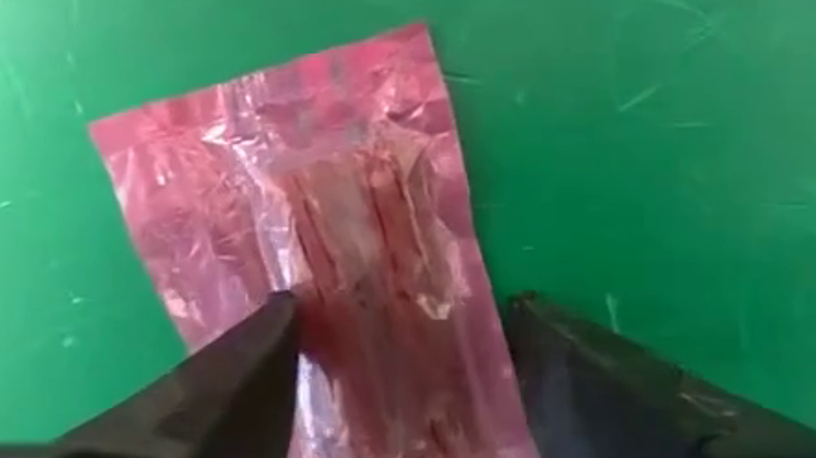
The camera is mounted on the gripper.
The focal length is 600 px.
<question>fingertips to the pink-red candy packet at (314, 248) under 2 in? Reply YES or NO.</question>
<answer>YES.</answer>
